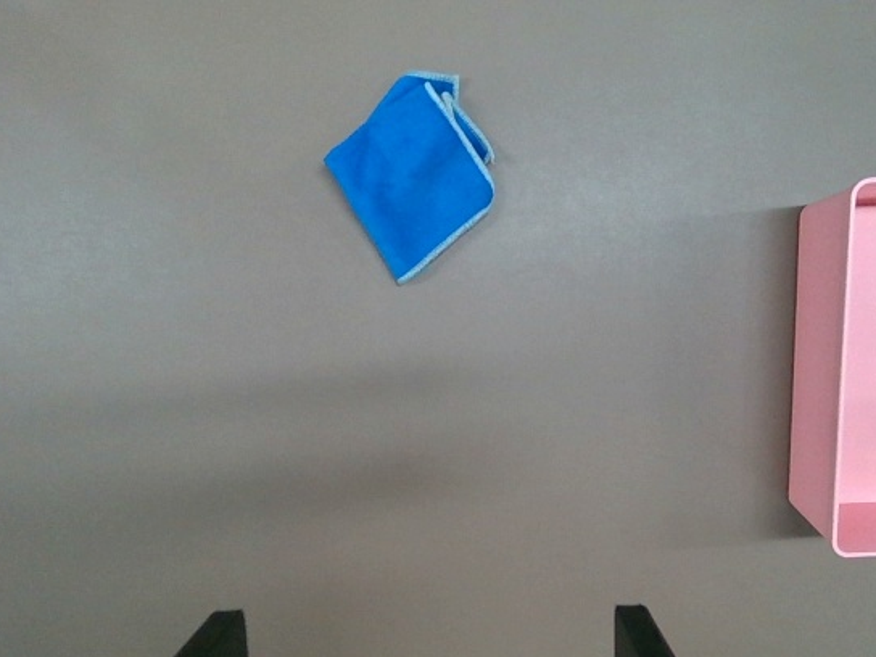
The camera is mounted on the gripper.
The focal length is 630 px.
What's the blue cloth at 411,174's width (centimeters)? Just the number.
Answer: 13.9
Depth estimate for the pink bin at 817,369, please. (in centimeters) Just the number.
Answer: 56.5
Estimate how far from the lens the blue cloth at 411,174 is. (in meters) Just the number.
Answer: 0.575
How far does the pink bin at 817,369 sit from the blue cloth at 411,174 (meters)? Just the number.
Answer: 0.413
